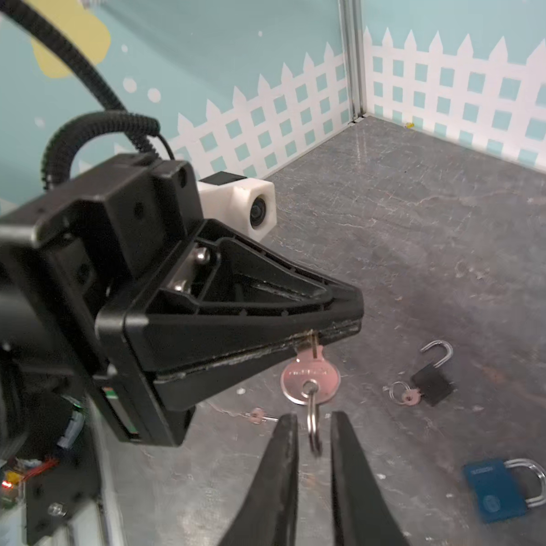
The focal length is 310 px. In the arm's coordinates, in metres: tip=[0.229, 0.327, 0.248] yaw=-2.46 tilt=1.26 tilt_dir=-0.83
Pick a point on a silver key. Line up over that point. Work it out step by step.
Silver key: at (311, 376)
Spot straight below the gripper: (363, 533)
Error right in the picture ≈ -0.002 m
Error up in the picture ≈ 0.022 m
Picture right, in the arm's axes = (cos(yaw), sin(yaw)) = (cos(-2.46), sin(-2.46)) = (-0.777, -0.630)
Picture up, in the arm's axes = (-sin(yaw), cos(yaw)) = (0.630, -0.777)
Move = error right · picture right + error up · picture up = -0.002 · (-0.777, -0.630) + 0.022 · (0.630, -0.777) = (0.015, -0.016) m
Target = tip + move = (0.229, 0.327) + (0.015, -0.016) = (0.244, 0.311) m
Distance to move = √(0.015² + (-0.016)²) = 0.022 m
Already lined up (within 0.02 m)? 0.022 ≥ 0.02, so no
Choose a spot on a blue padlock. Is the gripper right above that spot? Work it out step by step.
Blue padlock: at (502, 503)
Spot straight below the gripper: (363, 533)
Error right in the picture ≈ 0.114 m
Error up in the picture ≈ 0.013 m
Picture right, in the arm's axes = (cos(yaw), sin(yaw)) = (cos(-2.46), sin(-2.46)) = (-0.777, -0.630)
Picture up, in the arm's axes = (-sin(yaw), cos(yaw)) = (0.630, -0.777)
Move = error right · picture right + error up · picture up = 0.114 · (-0.777, -0.630) + 0.013 · (0.630, -0.777) = (-0.080, -0.082) m
Target = tip + move = (0.229, 0.327) + (-0.080, -0.082) = (0.149, 0.245) m
Distance to move = √((-0.080)² + (-0.082)²) = 0.115 m
Lined up (within 0.02 m)? 0.115 ≥ 0.02, so no
